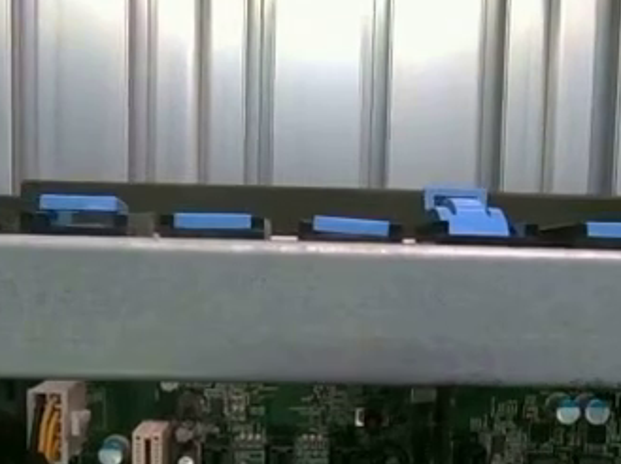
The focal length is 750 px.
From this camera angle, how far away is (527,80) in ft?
0.85

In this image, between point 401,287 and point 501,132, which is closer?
point 401,287

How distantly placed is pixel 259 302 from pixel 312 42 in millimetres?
185

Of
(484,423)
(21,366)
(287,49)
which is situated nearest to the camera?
(21,366)

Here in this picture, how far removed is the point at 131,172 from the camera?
0.26m

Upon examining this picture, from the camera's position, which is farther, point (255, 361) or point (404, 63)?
point (404, 63)

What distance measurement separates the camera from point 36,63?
0.26 m

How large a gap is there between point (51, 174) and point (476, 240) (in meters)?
0.18

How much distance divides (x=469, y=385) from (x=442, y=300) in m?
0.01

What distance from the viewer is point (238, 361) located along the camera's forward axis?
0.09 meters

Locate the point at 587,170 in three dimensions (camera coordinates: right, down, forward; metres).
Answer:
(0.096, -0.021, 0.257)

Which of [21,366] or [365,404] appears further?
[365,404]

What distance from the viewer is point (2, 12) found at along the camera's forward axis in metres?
0.26

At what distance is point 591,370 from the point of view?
8.7 cm

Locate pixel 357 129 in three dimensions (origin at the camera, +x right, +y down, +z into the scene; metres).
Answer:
(0.016, -0.035, 0.257)

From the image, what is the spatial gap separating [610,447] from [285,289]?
192 mm

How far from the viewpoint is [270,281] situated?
0.286ft

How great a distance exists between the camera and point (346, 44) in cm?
25.7

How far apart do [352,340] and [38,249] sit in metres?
0.04

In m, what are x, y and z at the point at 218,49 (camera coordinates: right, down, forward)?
(-0.031, -0.061, 0.257)

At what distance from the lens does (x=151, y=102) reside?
0.26 m

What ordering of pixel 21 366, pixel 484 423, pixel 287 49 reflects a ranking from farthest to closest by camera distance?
pixel 287 49 → pixel 484 423 → pixel 21 366

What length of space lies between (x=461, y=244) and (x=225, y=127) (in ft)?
0.52
